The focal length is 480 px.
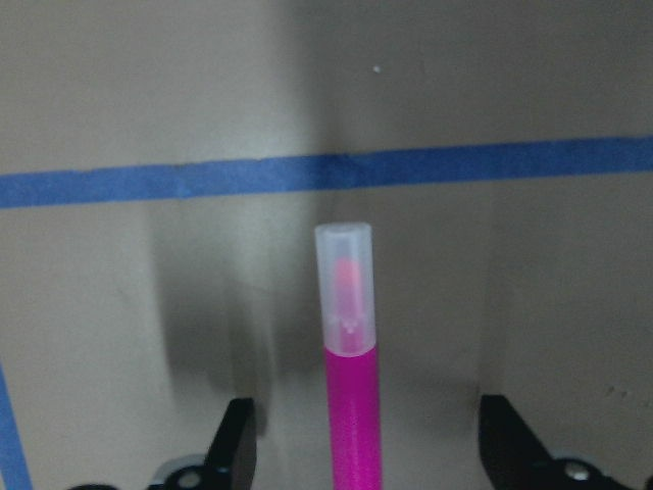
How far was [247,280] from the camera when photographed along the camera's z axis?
153mm

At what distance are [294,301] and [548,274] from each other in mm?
81

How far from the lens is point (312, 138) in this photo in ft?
0.455

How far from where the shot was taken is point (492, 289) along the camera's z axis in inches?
6.03

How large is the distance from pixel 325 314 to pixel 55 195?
90 millimetres

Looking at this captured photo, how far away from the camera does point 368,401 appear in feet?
0.509

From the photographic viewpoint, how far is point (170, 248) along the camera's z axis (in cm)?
15.0

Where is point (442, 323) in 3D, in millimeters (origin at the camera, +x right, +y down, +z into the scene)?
(35, 26, 157)

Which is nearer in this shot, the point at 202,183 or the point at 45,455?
the point at 202,183

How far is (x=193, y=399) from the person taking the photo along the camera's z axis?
167mm

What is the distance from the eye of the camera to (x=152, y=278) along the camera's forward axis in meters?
0.153

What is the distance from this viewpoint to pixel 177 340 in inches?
6.29

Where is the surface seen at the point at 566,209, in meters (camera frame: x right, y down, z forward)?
(0.070, -0.010, 0.144)

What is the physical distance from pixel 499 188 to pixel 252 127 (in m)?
0.075

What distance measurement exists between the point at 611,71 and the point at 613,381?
0.329 feet

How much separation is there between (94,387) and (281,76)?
0.405ft

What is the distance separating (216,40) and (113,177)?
0.167 feet

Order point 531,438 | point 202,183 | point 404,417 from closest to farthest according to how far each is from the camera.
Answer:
1. point 531,438
2. point 202,183
3. point 404,417

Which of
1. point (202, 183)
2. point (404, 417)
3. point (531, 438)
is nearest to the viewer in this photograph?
point (531, 438)

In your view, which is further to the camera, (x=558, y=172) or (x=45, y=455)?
(x=45, y=455)

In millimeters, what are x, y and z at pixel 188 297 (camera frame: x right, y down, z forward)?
(-48, 17, 155)

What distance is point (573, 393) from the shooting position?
16.3 centimetres

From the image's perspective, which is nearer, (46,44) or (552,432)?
(46,44)
